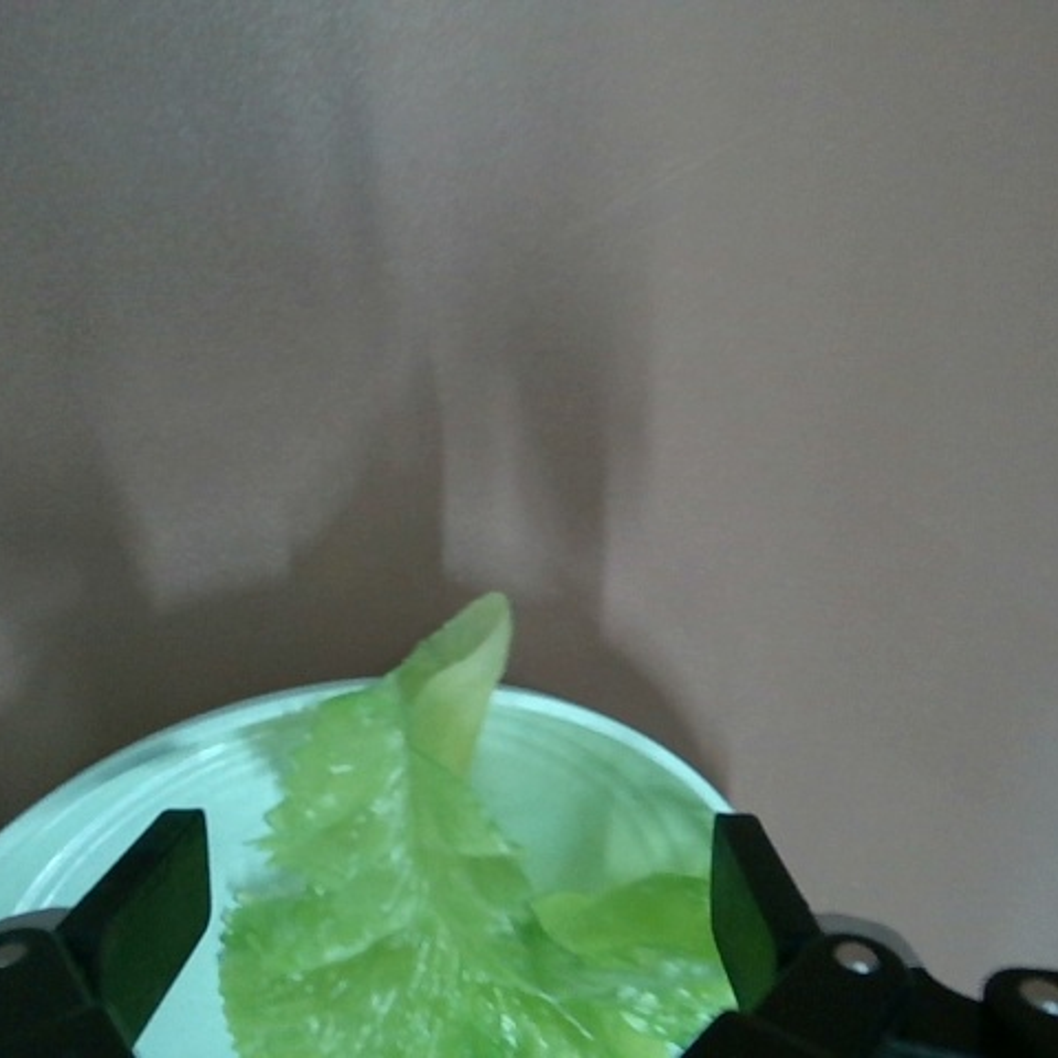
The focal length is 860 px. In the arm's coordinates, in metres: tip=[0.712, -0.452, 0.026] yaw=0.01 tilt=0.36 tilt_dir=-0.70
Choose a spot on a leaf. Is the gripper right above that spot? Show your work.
Leaf: at (419, 882)
Going straight down, the gripper lands at: (460, 861)
Gap right in the image ≈ -0.009 m
Gap up in the image ≈ 0.002 m
Image right, in the arm's axes = (cos(yaw), sin(yaw)) = (cos(0.01), sin(0.01)) = (1.000, 0.010)
Image up, in the arm's axes = (-sin(yaw), cos(yaw)) = (-0.010, 1.000)
Move = gap right × image right + gap up × image up = -0.009 × (1.000, 0.010) + 0.002 × (-0.010, 1.000) = (-0.009, 0.002) m
Goal = tip + move = (0.712, -0.452) + (-0.009, 0.002) = (0.703, -0.450) m
Distance to move = √((-0.009)² + 0.002²) = 0.009 m
Lined up (within 0.02 m)? 0.009 < 0.02, so yes
